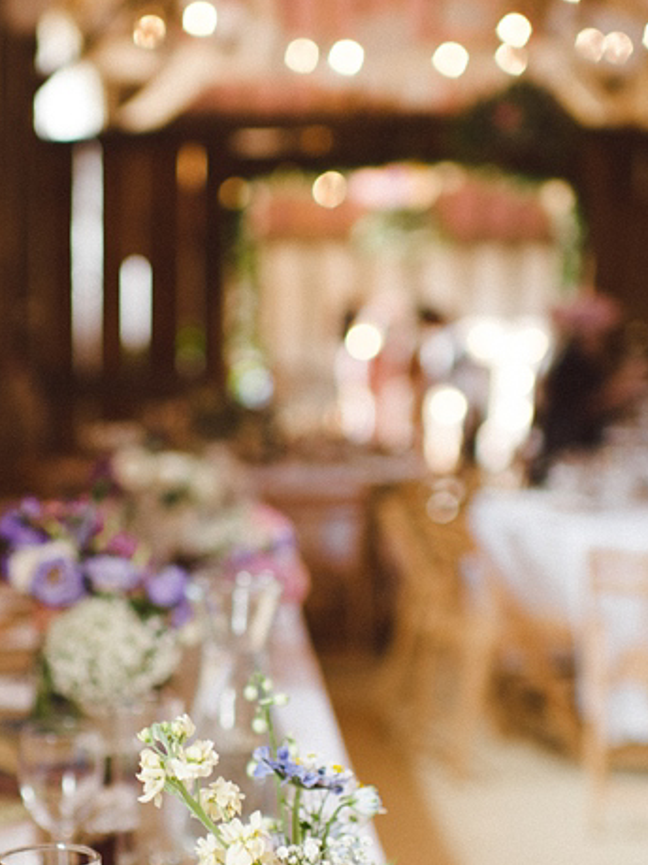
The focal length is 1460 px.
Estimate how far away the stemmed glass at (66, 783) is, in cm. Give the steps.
Edges: (61, 724), (61, 843)
Physical size ≈ 13.6 cm
Size in pixels = 843 - 724 = 119 px
Depth = focal length * physical size / size in pixels = 1460 * 13.6 / 119 = 166.9 cm
